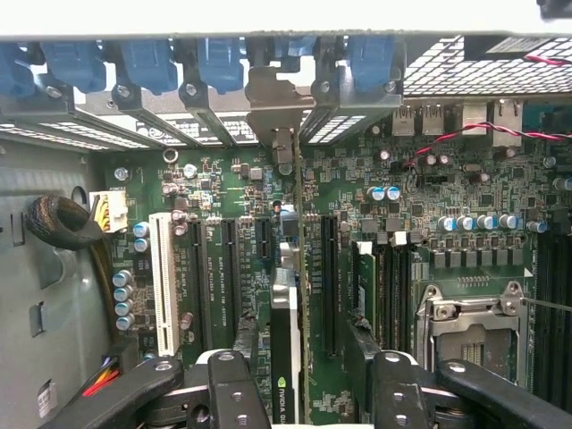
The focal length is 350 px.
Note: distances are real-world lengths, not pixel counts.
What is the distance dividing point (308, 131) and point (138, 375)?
0.401 ft

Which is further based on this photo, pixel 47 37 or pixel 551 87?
pixel 551 87

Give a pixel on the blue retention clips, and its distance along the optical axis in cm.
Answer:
[147,63], 9.3 cm

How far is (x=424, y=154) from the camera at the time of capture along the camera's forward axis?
0.715ft

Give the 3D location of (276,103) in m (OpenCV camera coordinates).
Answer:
(-0.003, -0.035, 0.107)

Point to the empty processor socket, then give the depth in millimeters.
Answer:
(472, 326), 230 millimeters

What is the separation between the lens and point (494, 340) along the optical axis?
0.760ft

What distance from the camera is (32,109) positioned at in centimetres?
10.5

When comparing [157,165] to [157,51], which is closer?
[157,51]

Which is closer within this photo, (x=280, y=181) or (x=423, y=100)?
(x=423, y=100)

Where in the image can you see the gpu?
[291, 340]

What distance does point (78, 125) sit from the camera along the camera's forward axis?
12.7cm

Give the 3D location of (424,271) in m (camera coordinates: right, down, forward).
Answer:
(0.090, 0.034, 0.227)

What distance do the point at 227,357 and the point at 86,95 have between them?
0.091 metres

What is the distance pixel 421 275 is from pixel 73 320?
0.207m

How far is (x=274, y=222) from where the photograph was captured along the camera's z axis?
0.723 ft

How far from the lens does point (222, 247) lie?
8.60 inches

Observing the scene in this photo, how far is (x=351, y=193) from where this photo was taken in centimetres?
22.1

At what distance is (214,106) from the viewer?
0.370ft

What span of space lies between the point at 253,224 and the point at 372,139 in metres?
0.090
